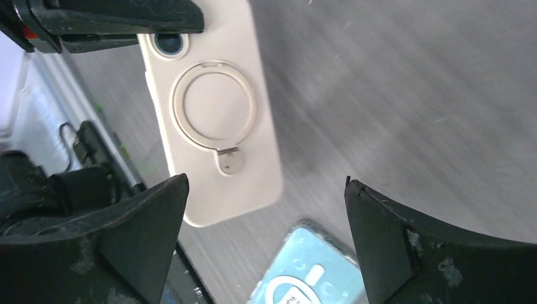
Relative to the gripper, is the phone at pixel [314, 273] on the left?
a. Yes
b. No
b. No
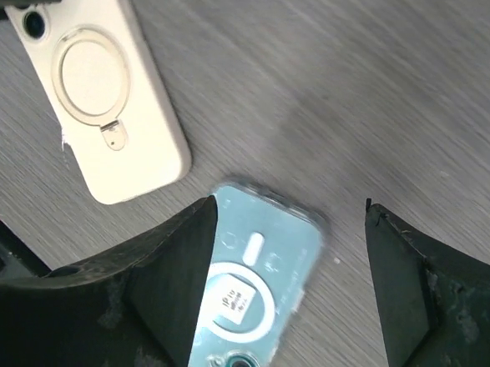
Relative to the gripper, is the phone at pixel [81, 37] on the left?
a. Yes
b. No
a. Yes
